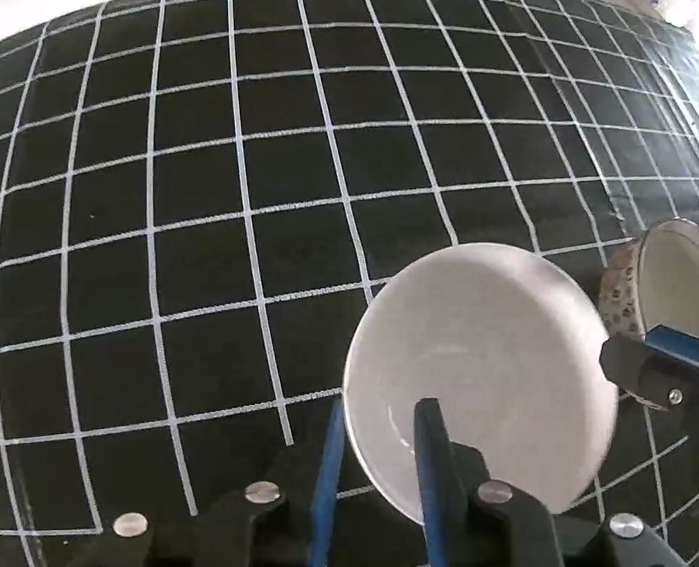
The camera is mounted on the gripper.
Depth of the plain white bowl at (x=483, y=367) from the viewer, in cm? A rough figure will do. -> Roughly 17 centimetres from the viewpoint.
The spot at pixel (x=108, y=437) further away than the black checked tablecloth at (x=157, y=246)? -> no
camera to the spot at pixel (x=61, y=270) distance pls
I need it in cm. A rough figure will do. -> The spot at pixel (x=61, y=270) sits about 18 centimetres away.
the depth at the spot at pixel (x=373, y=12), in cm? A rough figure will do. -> Depth: 26 centimetres.
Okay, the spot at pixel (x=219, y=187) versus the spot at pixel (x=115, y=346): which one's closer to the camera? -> The spot at pixel (x=115, y=346) is nearer the lens.
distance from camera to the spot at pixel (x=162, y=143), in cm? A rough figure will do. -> It's about 21 centimetres away.
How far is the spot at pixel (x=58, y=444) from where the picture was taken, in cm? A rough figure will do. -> Depth: 16 centimetres.
